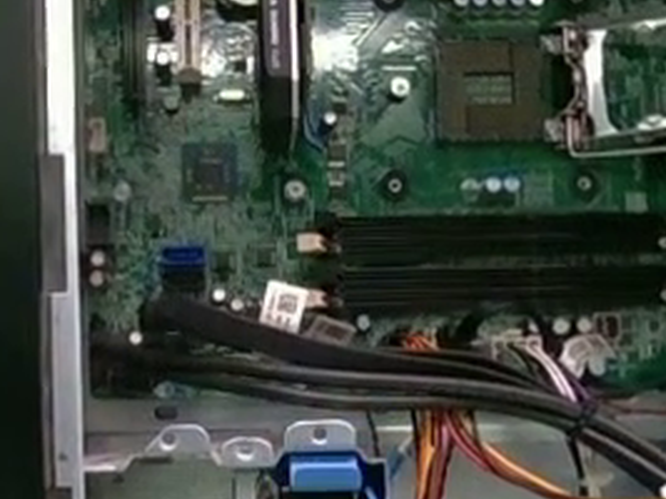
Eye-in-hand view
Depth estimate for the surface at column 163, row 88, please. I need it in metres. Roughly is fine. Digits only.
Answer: 0.39
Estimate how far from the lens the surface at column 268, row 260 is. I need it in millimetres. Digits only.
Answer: 378
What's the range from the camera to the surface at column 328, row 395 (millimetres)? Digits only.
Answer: 303
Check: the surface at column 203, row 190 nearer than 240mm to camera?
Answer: no
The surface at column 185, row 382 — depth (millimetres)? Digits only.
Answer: 318
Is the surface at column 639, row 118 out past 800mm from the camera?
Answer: no
